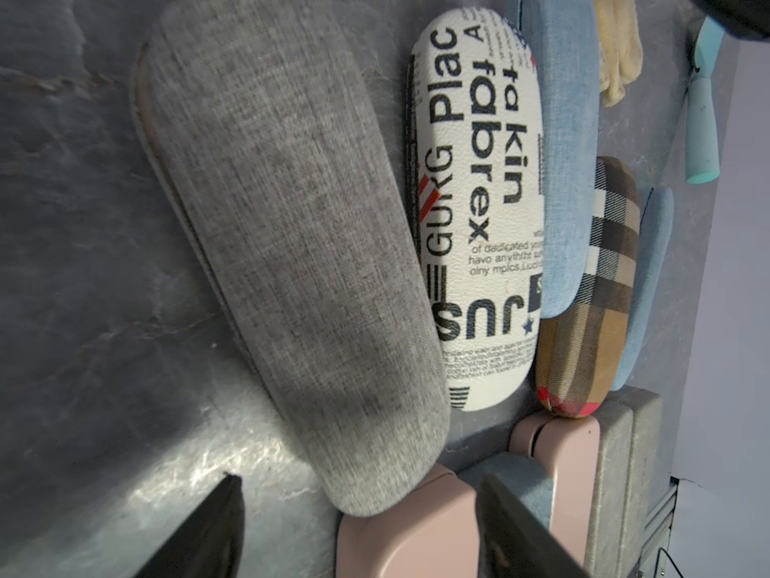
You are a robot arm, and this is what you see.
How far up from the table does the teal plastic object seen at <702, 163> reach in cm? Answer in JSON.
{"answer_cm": 3.1}
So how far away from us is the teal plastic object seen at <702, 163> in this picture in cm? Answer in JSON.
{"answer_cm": 34.7}
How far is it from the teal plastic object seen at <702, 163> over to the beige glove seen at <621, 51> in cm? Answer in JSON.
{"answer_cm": 20.1}
